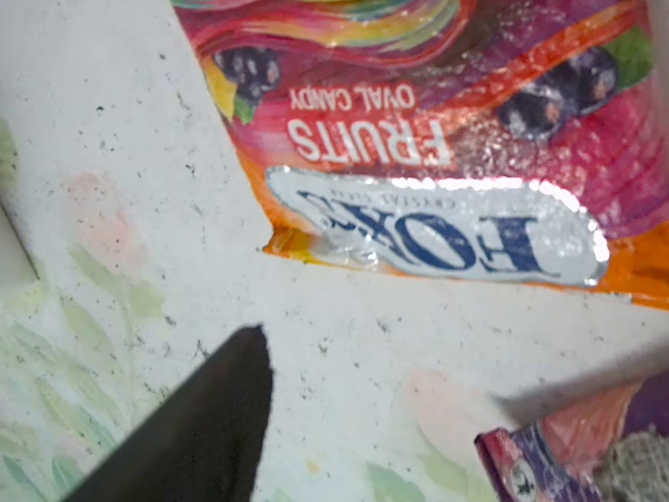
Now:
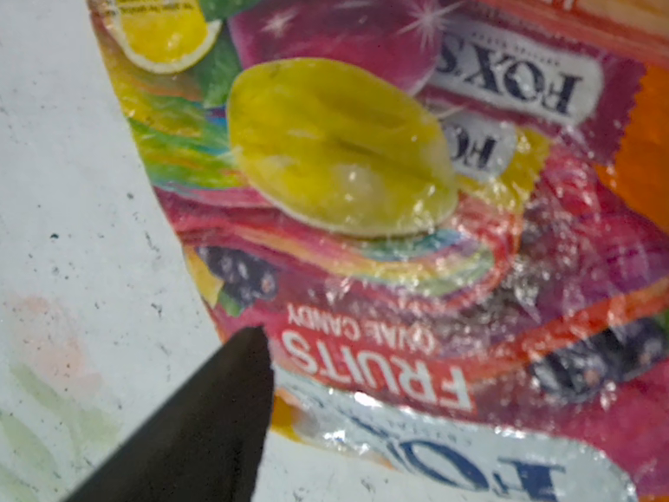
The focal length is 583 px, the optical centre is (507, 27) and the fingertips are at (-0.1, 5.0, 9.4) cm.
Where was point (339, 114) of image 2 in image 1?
out of view
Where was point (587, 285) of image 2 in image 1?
[542, 18]
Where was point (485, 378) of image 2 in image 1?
[460, 127]
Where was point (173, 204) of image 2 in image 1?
[193, 20]
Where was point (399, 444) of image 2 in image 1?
[395, 224]
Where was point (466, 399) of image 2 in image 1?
[445, 153]
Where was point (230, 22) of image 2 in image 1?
out of view
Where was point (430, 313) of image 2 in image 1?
[409, 67]
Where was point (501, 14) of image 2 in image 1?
out of view
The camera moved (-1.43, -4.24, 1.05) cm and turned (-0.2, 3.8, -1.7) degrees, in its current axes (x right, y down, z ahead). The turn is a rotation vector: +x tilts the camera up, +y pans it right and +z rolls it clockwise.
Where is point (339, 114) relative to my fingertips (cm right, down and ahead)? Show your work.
In image 1: out of view, so can't triangulate
Depth ≈ 10.5 cm
Right of the camera = (x − centre x) × depth ÷ focal length = (339 − 507) × 10.5 ÷ 583 = -3.0 cm
Down from the camera = (y − centre y) × depth ÷ focal length = (114 − 27) × 10.5 ÷ 583 = 1.6 cm
Offset = (right, down, depth) − fingertips = (-3.0, 1.6, 10.5) − (-0.1, 5.0, 9.4) = (-2.9, -3.4, 1.1) cm
Between the fingers? no
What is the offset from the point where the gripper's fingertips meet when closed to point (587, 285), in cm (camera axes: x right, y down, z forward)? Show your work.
In image 1: (542, 18)
Lens distortion: small
With the camera's turn undone = (542, 18) rotated by (0.2, -3.8, 1.7) degrees = (504, 16)
Parallax in y = 16 − 285 = -269 px
Pixels from centre = 16 − 27 = -11 px
Depth = (focal length × move down − pixels from centre × move ahead) ÷ parallax = (583 × (-4.24) − (-11) × 1.05) ÷ (-269) = (-2471.92 − (-11.55)) ÷ (-269) = -2460.37 ÷ (-269) = 9.1 cm
Right of the camera ≈ 1.3 cm
Down from the camera ≈ 3.8 cm
Offset = (right, down, depth) − fingertips = (1.3, 3.8, 9.1) − (-0.1, 5.0, 9.4) = (1.4, -1.2, -0.3) cm
Between the fingers? maybe
